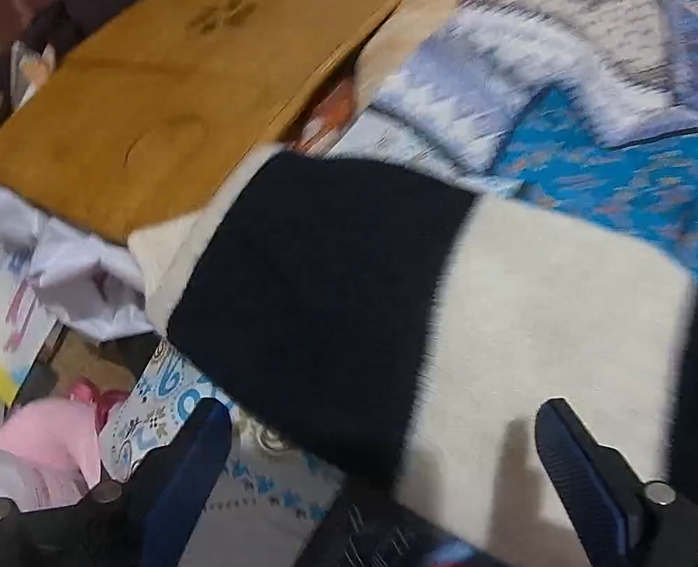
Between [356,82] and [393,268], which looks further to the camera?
[356,82]

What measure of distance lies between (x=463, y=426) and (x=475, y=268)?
0.178 feet

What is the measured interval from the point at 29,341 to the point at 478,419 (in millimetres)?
364

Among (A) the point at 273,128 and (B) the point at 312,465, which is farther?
(A) the point at 273,128

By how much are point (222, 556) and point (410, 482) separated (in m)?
0.07

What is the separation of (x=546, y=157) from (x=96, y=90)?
15.15 inches

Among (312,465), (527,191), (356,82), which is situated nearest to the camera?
(312,465)

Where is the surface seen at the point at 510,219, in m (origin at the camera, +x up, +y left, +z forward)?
(0.024, -0.060, 0.152)

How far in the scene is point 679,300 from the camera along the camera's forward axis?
13.2cm

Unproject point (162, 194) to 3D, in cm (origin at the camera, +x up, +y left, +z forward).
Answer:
(5.6, 11.9, 25.2)

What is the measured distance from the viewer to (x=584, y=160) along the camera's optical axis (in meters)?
0.26

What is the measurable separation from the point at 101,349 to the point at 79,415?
0.07 meters

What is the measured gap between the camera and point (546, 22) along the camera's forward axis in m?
0.29

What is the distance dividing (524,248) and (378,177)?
64 millimetres

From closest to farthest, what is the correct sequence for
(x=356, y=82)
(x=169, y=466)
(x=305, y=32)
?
(x=169, y=466) → (x=356, y=82) → (x=305, y=32)

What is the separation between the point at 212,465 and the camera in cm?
9.4

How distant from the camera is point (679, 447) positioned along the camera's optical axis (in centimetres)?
11.0

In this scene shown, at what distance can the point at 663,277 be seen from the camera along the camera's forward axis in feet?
0.45

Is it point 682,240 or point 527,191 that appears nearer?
point 682,240

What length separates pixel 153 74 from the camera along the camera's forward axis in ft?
1.06

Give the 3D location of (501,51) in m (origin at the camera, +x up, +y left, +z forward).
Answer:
(0.154, -0.097, 0.241)

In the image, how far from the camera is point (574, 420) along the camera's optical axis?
89 millimetres

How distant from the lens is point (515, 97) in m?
0.25
